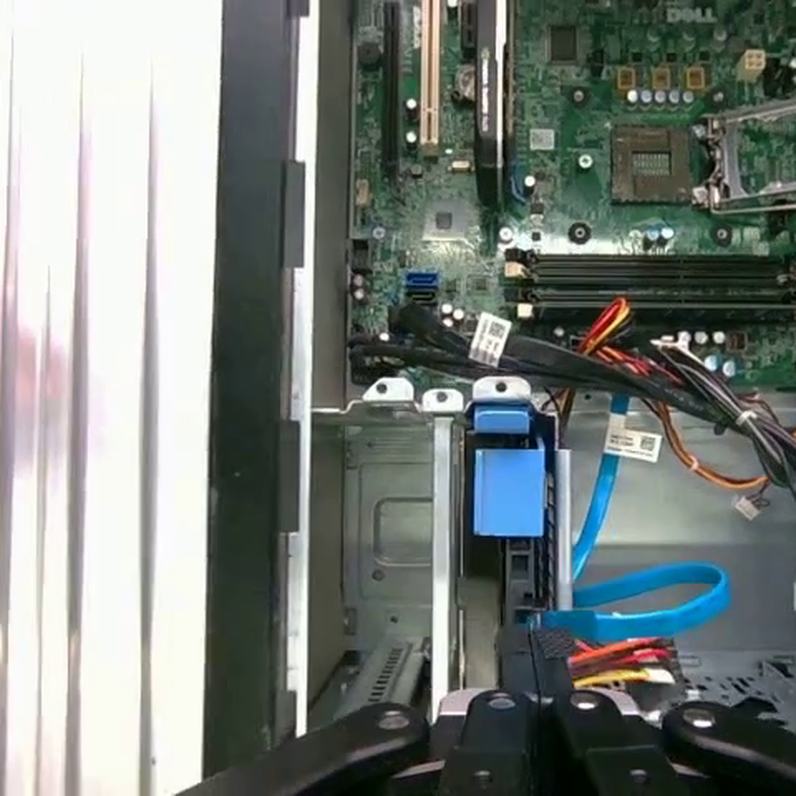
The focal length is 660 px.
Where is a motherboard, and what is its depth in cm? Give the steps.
Position in the image: (534, 161)
Edge pixels: (354, 194), (788, 194)
Apparent size = 788 - 354 = 434 px
Physical size ≈ 22.3 cm
Depth = focal length × physical size / apparent size = 660 × 22.3 / 434 = 33.9 cm
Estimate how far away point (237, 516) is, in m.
0.181
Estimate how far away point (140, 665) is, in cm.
35.1
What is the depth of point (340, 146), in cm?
33.3
